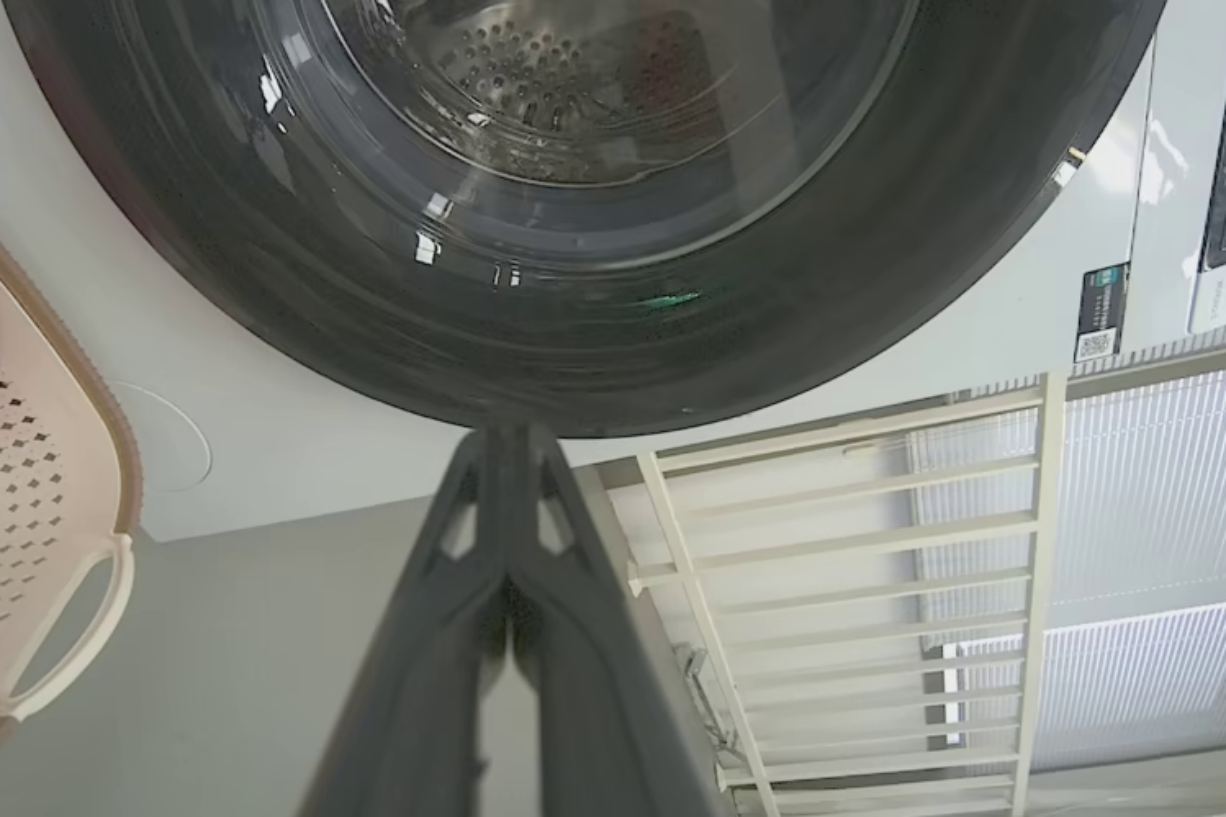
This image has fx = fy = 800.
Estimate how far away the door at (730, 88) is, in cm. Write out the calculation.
True size ≈ 47.0 cm
Edges: (43, 88), (1123, 88)
Size in the image = 1123 − 43 = 1080 px
Depth = focal length × true size ÷ size in the image = 800 × 47.0 ÷ 1080 = 34.8 cm
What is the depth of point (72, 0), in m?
0.342
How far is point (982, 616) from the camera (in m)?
1.957
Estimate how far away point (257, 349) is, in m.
0.491
